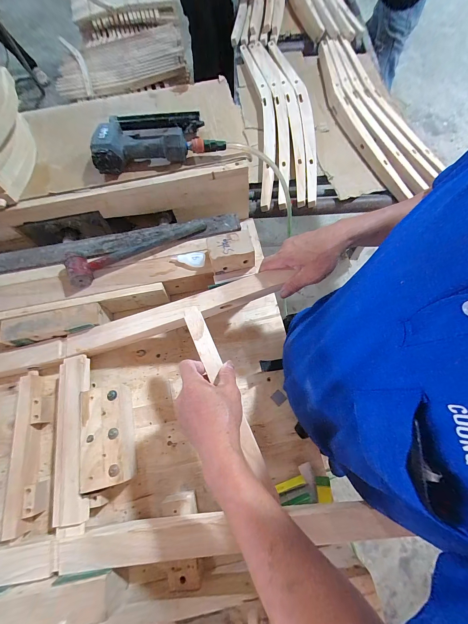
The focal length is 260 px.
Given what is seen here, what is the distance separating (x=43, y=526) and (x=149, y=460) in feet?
0.71

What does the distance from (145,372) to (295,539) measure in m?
0.43

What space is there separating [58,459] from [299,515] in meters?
0.44

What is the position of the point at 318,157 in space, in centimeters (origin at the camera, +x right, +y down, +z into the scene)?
(31.3, -57.3, 96.3)

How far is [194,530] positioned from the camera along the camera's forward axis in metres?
0.38

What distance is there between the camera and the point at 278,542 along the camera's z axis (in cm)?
23.6

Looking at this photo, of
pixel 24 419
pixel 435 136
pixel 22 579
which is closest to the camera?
pixel 22 579

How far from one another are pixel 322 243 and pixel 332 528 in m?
0.38

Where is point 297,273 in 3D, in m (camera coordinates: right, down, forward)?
(0.105, -0.064, 0.429)

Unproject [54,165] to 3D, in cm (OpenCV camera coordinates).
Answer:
(-42.3, -34.6, 60.9)

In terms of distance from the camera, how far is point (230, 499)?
265mm

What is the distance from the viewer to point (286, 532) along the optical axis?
24.4cm

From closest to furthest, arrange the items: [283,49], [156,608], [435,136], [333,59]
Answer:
1. [156,608]
2. [333,59]
3. [283,49]
4. [435,136]

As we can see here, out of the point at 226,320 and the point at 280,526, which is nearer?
the point at 280,526

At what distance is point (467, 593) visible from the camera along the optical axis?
0.588 feet

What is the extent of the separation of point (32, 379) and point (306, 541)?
1.948 feet

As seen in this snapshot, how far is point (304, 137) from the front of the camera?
0.97 metres

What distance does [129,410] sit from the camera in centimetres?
50.4

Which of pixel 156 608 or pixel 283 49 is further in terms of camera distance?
pixel 283 49

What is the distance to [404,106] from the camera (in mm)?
2062

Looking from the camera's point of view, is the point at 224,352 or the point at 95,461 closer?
the point at 95,461

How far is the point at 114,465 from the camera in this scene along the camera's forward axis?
0.46 m

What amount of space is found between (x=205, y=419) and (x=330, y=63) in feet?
4.96
